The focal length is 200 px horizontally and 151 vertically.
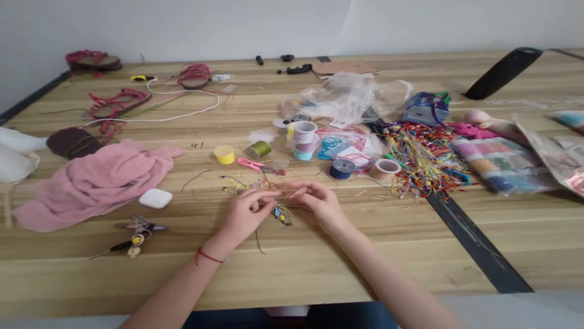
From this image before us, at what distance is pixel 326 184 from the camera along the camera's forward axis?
1.503 feet

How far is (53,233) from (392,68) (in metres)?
1.27

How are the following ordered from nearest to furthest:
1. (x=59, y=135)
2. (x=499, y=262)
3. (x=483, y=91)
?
(x=499, y=262) < (x=59, y=135) < (x=483, y=91)

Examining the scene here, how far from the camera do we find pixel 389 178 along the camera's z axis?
0.48m

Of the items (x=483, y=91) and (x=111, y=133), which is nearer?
(x=111, y=133)

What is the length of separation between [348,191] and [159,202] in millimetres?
391

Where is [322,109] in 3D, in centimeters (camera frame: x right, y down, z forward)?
(7.9, -20.0, 57.1)

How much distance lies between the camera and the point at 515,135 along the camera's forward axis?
2.019 feet

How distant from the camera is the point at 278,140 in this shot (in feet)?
1.77

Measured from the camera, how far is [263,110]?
2.127 feet

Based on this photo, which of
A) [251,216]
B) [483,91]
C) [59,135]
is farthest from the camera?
[483,91]

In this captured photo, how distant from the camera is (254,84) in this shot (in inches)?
30.33

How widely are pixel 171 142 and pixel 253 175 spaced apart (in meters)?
0.27

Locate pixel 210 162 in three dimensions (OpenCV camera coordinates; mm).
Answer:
(-201, -6, 470)

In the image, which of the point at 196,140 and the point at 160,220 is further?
the point at 196,140

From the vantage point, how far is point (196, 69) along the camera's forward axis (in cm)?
76.5

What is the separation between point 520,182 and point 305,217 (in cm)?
44.6

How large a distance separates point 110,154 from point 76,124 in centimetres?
39.5

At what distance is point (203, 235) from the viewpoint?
13.76 inches

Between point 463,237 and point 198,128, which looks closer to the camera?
point 463,237

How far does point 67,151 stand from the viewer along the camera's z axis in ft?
1.32

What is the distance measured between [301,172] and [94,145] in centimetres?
55.1

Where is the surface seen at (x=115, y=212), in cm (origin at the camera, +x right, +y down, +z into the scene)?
(-36.2, 13.2, 35.9)
